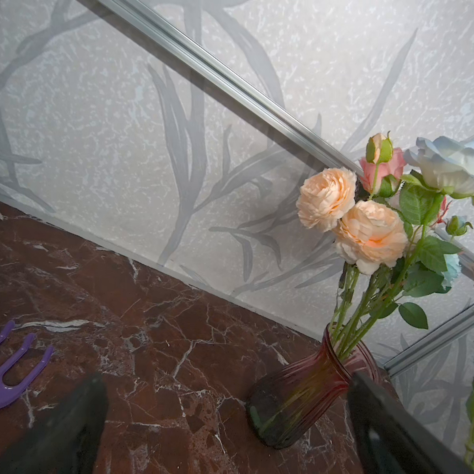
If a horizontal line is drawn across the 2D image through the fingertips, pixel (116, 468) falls below it.
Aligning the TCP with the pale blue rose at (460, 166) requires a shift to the right.
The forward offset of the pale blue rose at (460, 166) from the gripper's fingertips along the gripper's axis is 19.1 centimetres.
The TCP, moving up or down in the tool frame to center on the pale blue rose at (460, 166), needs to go 2.9 centimetres up.
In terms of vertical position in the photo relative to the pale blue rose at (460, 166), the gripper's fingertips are further down.
